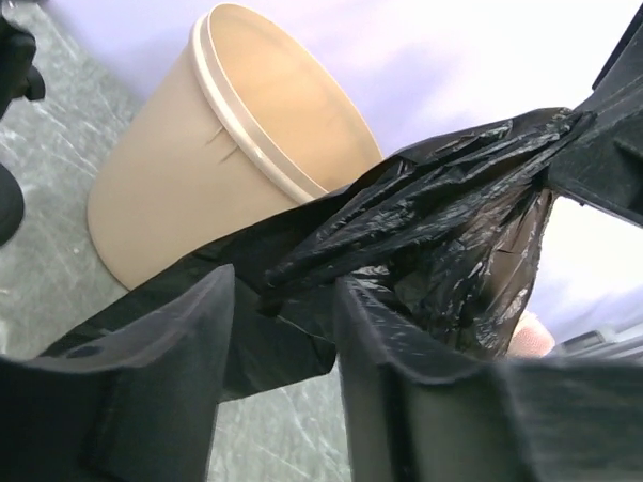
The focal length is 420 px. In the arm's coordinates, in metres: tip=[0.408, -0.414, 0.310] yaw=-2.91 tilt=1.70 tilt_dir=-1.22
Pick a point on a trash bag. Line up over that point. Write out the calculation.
Trash bag: pixel (437, 230)
Going straight down, the gripper lands at: (11, 481)
Error right in the image ≈ 0.034 m
Error up in the image ≈ 0.015 m
Image right, in the arm's axes = (cos(yaw), sin(yaw)) = (cos(-2.91), sin(-2.91)) = (-0.973, -0.230)
Image up, in the arm's axes = (-sin(yaw), cos(yaw)) = (0.230, -0.973)
Move = error right · image right + error up · image up = 0.034 · (-0.973, -0.230) + 0.015 · (0.230, -0.973) = (-0.030, -0.022) m
New position = tip + move = (0.408, -0.414) + (-0.030, -0.022) = (0.378, -0.436) m
Length of the move = √((-0.030)² + (-0.022)²) = 0.037 m
Lined up before the move (within 0.02 m)? 0.037 ≥ 0.02, so no
